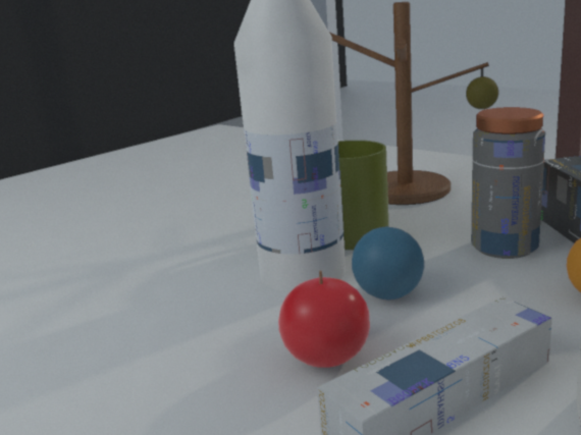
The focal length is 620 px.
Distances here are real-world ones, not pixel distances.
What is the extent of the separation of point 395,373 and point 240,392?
0.409ft

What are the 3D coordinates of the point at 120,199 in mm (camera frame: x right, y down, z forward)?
(-251, -27, 942)

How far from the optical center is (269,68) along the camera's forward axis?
0.531m

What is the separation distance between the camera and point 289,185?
1.851 ft

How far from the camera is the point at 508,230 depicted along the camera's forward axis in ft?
2.006

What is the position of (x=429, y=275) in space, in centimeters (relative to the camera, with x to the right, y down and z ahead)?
(13.8, 5.8, 60.8)

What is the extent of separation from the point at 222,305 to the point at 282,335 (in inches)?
5.42

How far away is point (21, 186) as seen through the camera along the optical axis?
1053 mm

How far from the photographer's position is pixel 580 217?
0.625 m

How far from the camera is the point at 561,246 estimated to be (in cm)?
64.6

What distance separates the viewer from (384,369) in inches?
15.77

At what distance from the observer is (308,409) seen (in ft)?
1.414

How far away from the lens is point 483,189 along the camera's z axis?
61.3 centimetres

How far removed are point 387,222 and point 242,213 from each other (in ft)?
0.719

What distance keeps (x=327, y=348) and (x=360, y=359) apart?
1.92 inches

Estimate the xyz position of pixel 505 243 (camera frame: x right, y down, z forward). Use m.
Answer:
(0.218, 0.027, 0.617)
